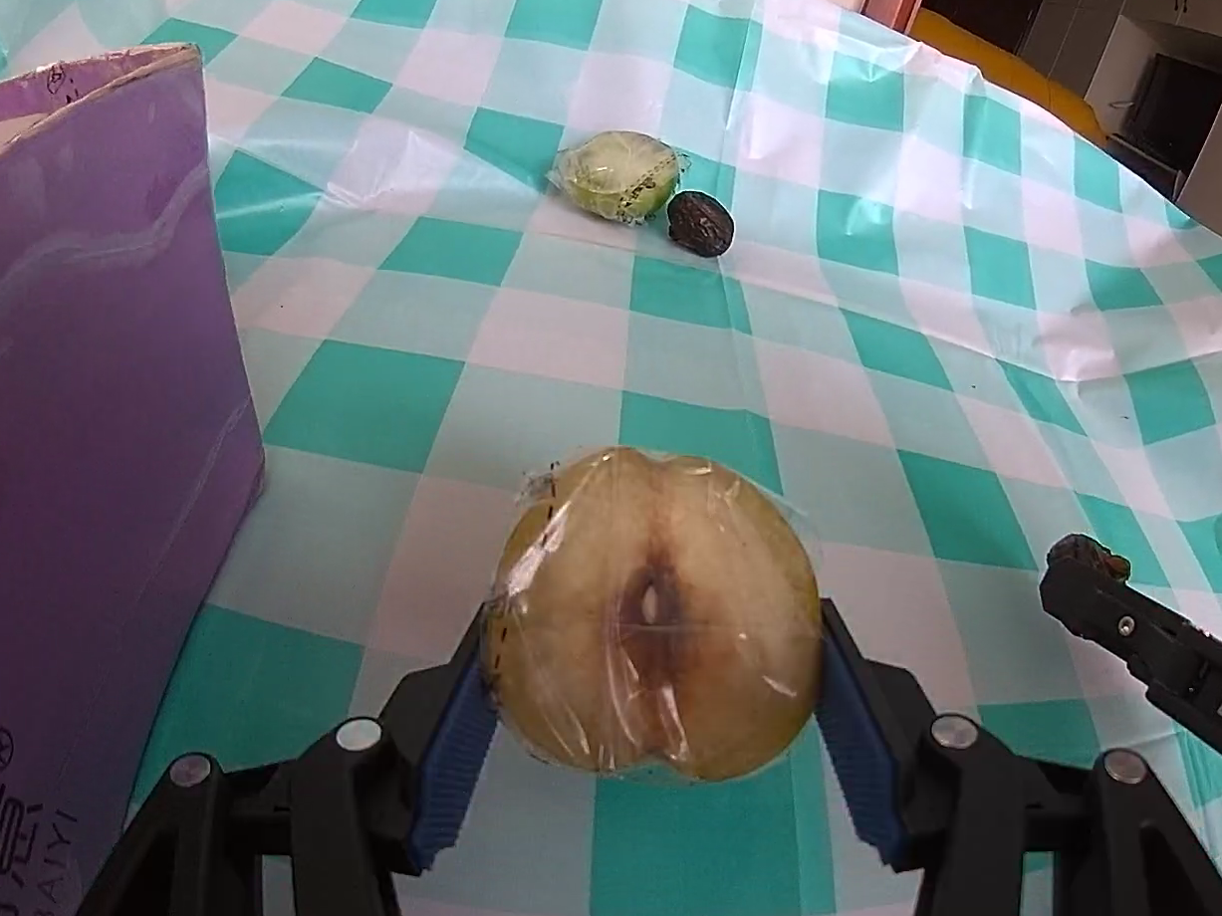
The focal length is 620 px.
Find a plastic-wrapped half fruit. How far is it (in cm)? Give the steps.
Position in the image: (653, 623)
Opposite edges: (493, 595), (820, 635)
Size in pixels = sqrt((820 - 493)^2 + (635 - 595)^2) = 329 px
Real size ≈ 5.7 cm
Distance = focal length * real size / size in pixels = 620 * 5.7 / 329 = 10.7 cm
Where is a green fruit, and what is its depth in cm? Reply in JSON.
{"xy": [620, 173], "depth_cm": 30.0}
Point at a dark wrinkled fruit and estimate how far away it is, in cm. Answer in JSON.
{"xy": [698, 223], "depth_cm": 30.6}
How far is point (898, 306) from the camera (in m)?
0.346
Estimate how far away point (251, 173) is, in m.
0.226
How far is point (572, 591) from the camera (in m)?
0.099
